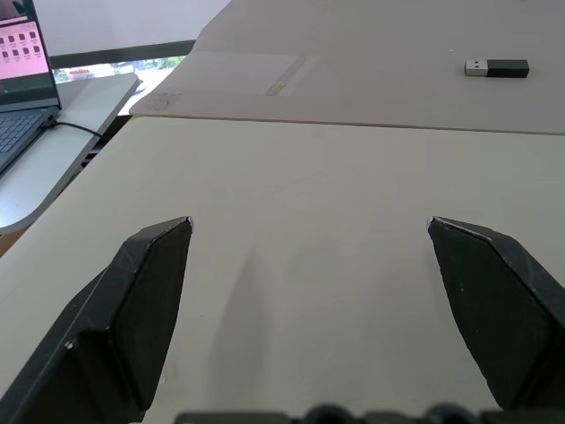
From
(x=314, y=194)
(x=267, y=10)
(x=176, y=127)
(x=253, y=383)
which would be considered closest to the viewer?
(x=253, y=383)

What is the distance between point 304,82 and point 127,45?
0.719 m

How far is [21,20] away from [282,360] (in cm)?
74.1

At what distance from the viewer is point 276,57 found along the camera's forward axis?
0.300 metres

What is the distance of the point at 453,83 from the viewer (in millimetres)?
225

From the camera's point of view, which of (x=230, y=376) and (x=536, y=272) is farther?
(x=230, y=376)

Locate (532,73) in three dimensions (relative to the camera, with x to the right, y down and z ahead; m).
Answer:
(0.156, -0.086, 0.218)

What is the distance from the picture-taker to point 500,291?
71 millimetres

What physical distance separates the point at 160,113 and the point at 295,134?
113mm

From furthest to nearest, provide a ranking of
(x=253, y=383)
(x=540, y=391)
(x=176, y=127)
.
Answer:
(x=176, y=127) → (x=253, y=383) → (x=540, y=391)

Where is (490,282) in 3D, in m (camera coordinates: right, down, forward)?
(0.044, 0.015, 0.075)

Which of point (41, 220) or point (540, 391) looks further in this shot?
point (41, 220)

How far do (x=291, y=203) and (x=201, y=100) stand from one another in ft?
0.457

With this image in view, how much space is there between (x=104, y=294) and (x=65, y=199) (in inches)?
6.92

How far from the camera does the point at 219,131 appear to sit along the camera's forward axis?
23.0 centimetres

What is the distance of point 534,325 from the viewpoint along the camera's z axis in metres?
0.063

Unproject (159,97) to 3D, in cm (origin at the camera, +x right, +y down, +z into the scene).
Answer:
(-9.8, -9.2, 28.2)

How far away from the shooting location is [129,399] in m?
0.068

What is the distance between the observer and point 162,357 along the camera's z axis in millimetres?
78

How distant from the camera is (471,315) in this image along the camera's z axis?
82mm

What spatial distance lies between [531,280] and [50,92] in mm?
766

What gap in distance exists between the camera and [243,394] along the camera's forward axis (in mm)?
113

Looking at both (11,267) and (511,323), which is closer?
(511,323)
